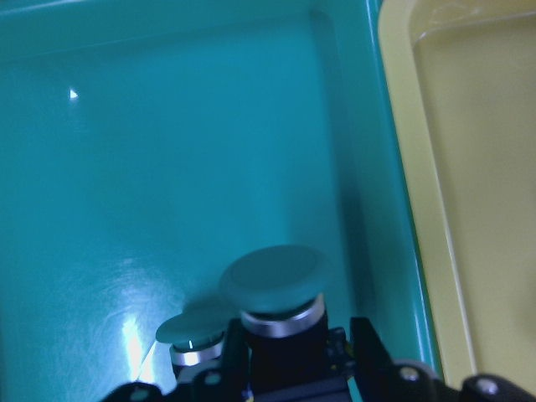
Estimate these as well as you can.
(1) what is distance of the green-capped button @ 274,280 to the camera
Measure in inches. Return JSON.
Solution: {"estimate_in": 5.5}
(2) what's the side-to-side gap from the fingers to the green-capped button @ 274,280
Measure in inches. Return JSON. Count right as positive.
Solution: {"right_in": -0.4}
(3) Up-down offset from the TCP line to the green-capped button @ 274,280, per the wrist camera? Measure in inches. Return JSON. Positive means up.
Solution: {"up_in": 1.2}
